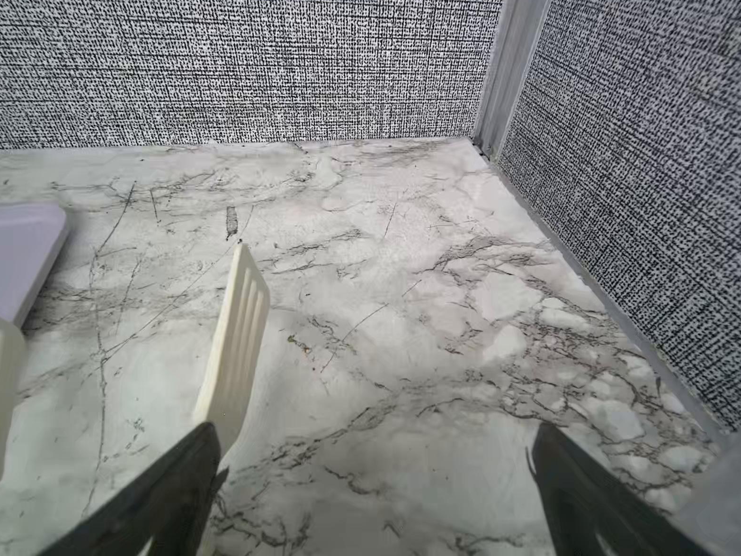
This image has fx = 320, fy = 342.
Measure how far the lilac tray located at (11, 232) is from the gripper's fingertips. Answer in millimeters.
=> 349
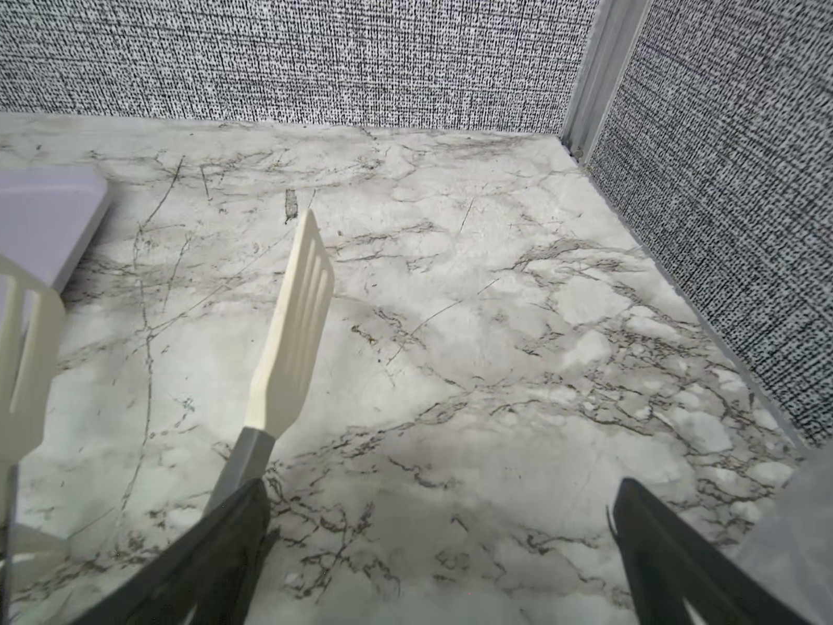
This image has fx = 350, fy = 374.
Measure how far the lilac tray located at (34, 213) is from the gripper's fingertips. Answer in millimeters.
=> 341
